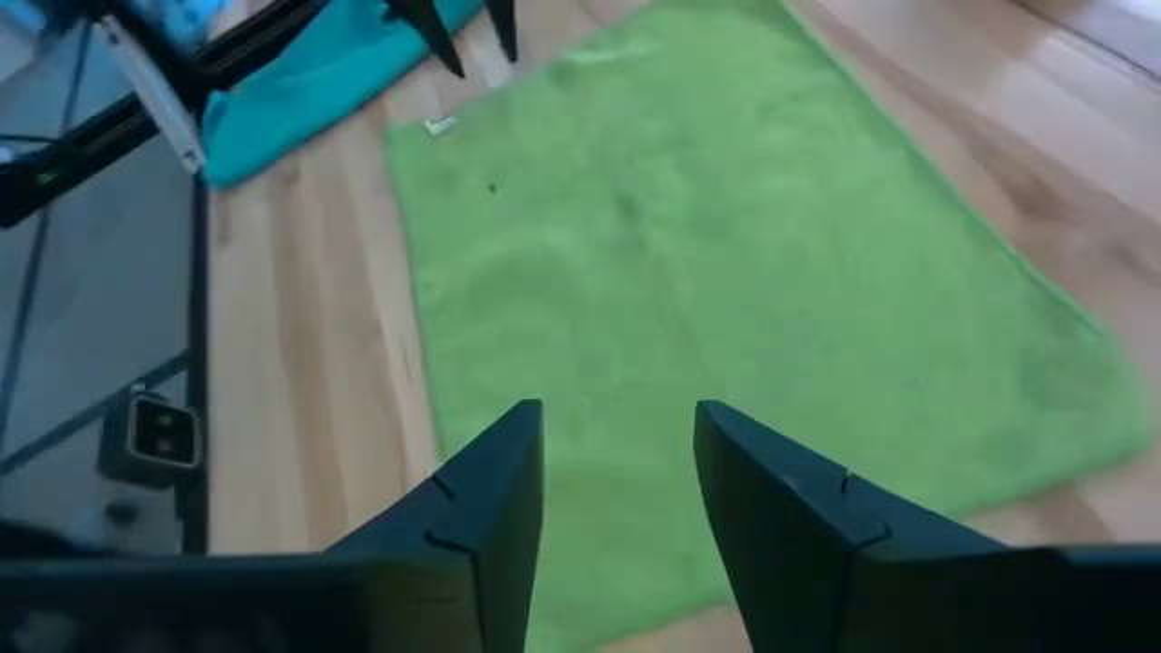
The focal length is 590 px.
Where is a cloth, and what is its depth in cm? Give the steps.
Position in the image: (728, 272)
Edge pixels: (431, 394), (965, 203)
Size in the image = √((965 - 431)² + (394 - 203)²) = 567 px
True size ≈ 30.2 cm
Depth = focal length × true size / size in the image = 590 × 30.2 / 567 = 31.4 cm
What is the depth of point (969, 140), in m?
0.306
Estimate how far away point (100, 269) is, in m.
0.542
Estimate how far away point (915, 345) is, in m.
0.270
